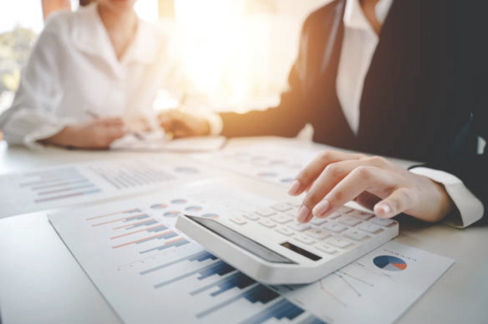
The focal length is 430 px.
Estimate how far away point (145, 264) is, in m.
0.35
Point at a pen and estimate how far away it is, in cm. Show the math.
Position in the image: (98, 116)
Edge pixels: (85, 110), (145, 138)
Size in pixels = sqrt((145 - 85)**2 + (138 - 110)**2) = 66 px
Real size ~ 13.0 cm
Depth = focal length * real size / size in pixels = 430 * 13.0 / 66 = 84.7 cm
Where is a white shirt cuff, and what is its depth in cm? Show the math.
Position in the image: (457, 196)
Edge pixels: (423, 166), (477, 220)
Size in pixels = sqrt((477 - 423)**2 + (220 - 166)**2) = 76 px
Real size ~ 7.7 cm
Depth = focal length * real size / size in pixels = 430 * 7.7 / 76 = 43.6 cm
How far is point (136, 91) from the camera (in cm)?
114.0
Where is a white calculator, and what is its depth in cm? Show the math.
Position in the image: (289, 240)
Edge pixels: (179, 229), (396, 234)
Size in pixels = sqrt((396 - 179)**2 + (234 - 229)**2) = 217 px
Real size ~ 18.1 cm
Depth = focal length * real size / size in pixels = 430 * 18.1 / 217 = 35.9 cm
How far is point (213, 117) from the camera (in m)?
0.91
